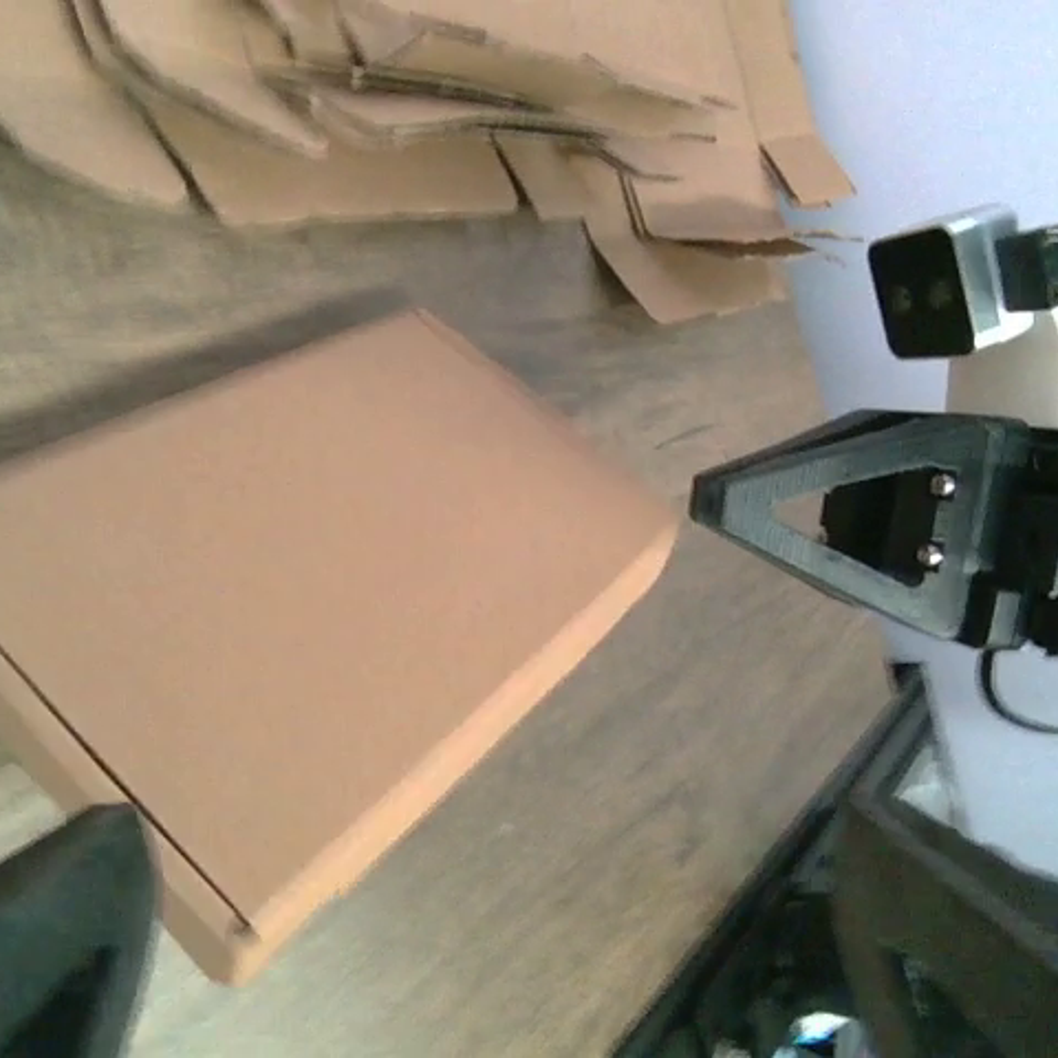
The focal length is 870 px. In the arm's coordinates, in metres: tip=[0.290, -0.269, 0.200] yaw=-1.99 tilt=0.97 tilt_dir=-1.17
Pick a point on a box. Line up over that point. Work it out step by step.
Box: at (252, 611)
Spot straight below the gripper: (65, 792)
Offset right in the picture ≈ 0.036 m
Offset up in the picture ≈ 0.042 m
Picture right, in the arm's axes = (cos(yaw), sin(yaw)) = (cos(-1.99), sin(-1.99)) = (-0.407, -0.913)
Picture up, in the arm's axes = (-sin(yaw), cos(yaw)) = (0.913, -0.407)
Move = offset right · picture right + offset up · picture up = 0.036 · (-0.407, -0.913) + 0.042 · (0.913, -0.407) = (0.024, -0.050) m
Target = tip + move = (0.290, -0.269) + (0.024, -0.050) = (0.314, -0.319) m
Distance to move = √(0.024² + (-0.050)²) = 0.055 m
Lined up already (within 0.02 m)? 0.055 ≥ 0.02, so no
